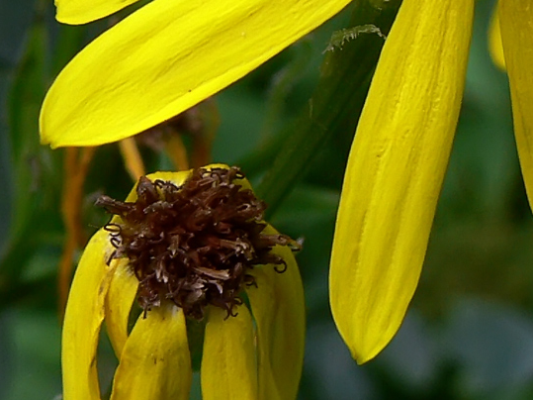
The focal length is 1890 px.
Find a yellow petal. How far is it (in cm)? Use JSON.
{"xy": [403, 149], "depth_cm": 10.5}
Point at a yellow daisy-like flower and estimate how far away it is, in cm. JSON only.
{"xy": [422, 55], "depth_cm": 10.7}
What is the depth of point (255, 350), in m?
0.110
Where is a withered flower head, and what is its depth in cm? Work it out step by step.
Location: (193, 240)
Opposite edges: (110, 234), (294, 246)
Apparent size = √((294 - 110)² + (246 - 234)²) = 184 px
Real size ≈ 1.1 cm
Distance = focal length × real size / apparent size = 1890 × 1.1 / 184 = 11.3 cm
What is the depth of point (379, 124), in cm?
10.5
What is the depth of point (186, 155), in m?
0.129
